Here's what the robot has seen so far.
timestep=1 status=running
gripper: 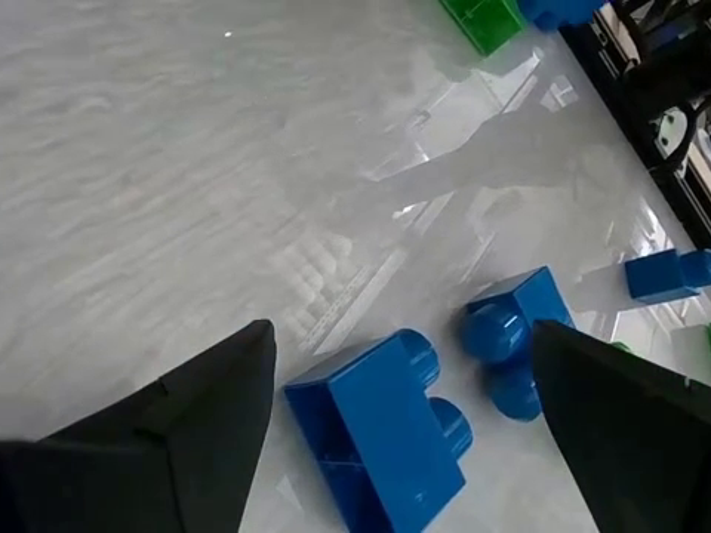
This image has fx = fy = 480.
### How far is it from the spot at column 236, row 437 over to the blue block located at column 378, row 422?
9.7 centimeters

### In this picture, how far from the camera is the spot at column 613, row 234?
39.0 centimeters

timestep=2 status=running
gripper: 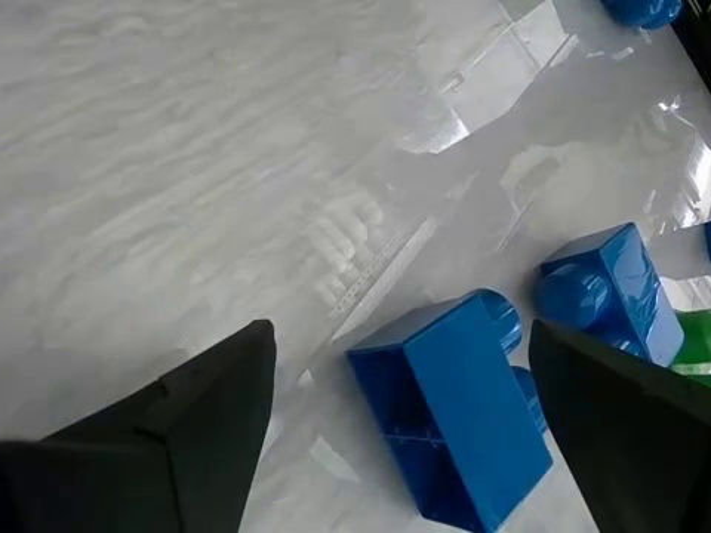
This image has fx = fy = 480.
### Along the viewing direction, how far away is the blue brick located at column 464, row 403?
14.7 centimeters

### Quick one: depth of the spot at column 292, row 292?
15.7 centimeters

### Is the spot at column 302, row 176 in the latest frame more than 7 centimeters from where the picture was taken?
yes

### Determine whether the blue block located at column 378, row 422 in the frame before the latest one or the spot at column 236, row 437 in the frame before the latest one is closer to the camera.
the spot at column 236, row 437 in the frame before the latest one

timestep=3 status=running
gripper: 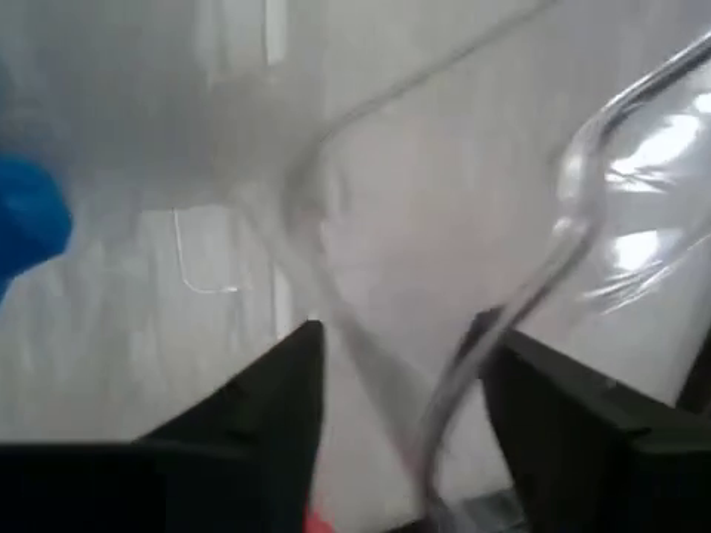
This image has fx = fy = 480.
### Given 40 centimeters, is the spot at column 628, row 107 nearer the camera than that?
yes

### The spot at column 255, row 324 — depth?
17.0 centimeters

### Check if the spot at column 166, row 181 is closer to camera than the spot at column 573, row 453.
no

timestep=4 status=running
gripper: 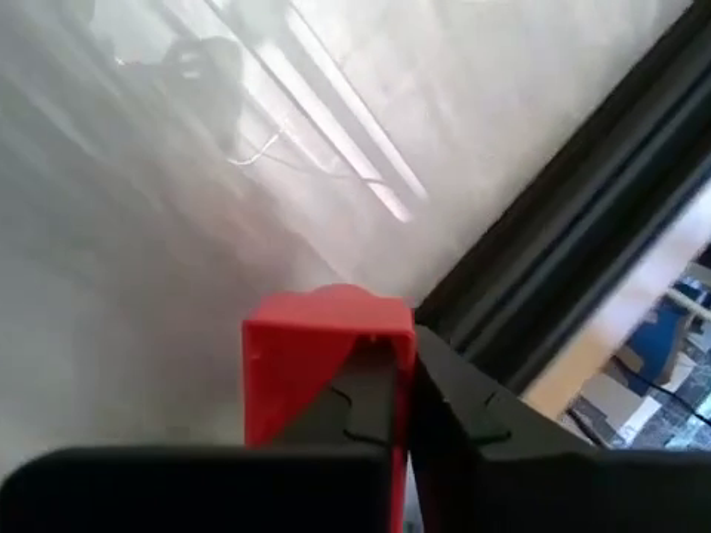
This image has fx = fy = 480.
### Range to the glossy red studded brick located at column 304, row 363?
9.1 centimeters

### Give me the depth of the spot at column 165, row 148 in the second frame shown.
14.4 centimeters

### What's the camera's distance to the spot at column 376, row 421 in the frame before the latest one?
21.4 centimeters

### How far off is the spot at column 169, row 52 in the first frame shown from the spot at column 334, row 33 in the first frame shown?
9.9 centimeters

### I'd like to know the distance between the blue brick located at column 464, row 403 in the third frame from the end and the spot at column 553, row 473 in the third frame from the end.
9.0 centimeters

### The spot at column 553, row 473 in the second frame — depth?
20.5 centimeters

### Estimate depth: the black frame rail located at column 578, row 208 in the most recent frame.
17.2 centimeters

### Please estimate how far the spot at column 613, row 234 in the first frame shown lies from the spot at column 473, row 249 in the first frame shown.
18.3 centimeters

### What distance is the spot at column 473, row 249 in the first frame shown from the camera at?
27.7 centimeters

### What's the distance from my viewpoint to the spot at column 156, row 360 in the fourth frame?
11.7 centimeters

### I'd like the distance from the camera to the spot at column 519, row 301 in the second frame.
21.8 centimeters

